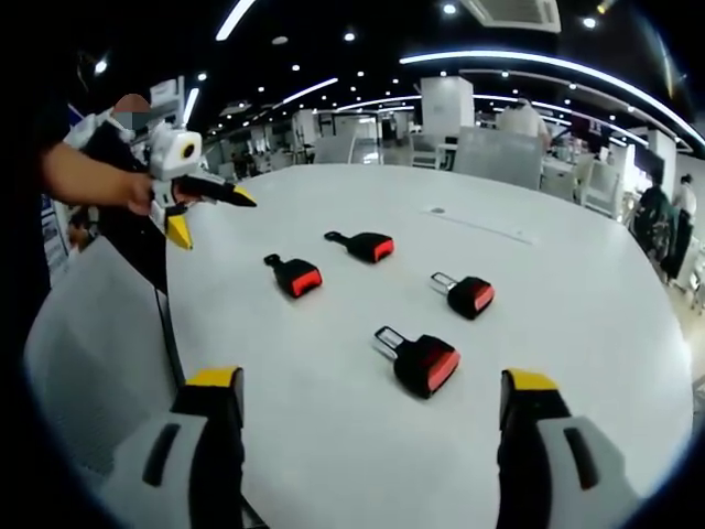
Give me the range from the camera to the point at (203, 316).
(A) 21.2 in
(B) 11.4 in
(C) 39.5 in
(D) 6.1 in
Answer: B
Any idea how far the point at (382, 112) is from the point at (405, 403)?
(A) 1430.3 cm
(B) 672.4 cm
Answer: B
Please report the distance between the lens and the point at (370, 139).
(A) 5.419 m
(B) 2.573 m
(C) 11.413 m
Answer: A
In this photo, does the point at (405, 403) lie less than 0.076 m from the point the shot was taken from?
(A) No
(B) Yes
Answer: A
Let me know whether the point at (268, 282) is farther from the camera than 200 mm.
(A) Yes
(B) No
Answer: A
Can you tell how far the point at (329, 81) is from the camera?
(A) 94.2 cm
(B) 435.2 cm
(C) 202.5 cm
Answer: B
